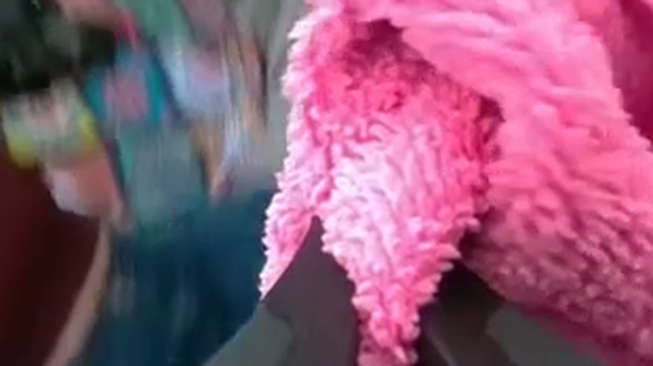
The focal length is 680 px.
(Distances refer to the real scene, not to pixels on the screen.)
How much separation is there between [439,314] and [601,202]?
0.03 m

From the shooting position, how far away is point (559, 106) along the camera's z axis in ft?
0.29

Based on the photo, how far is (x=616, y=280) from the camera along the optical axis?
0.297 feet

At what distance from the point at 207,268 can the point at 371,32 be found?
76.0cm

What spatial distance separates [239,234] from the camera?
856mm

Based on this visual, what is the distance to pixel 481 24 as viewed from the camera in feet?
0.30

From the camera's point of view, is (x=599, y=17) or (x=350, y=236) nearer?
(x=350, y=236)

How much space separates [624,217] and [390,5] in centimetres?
4.1

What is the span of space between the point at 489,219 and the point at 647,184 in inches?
0.87

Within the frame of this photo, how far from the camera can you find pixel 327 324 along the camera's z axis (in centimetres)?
6.9

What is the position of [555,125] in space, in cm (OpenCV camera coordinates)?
(3.0, -0.8, 8.9)

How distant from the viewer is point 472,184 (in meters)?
0.09

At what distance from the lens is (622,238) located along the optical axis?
0.293 ft

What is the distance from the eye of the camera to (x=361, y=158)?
93mm

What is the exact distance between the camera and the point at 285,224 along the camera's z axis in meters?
0.10

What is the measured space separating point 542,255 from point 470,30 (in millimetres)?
31

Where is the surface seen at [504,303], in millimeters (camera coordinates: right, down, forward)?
(19, 13, 74)

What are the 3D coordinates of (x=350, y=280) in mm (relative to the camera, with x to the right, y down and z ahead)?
(3, 11, 80)
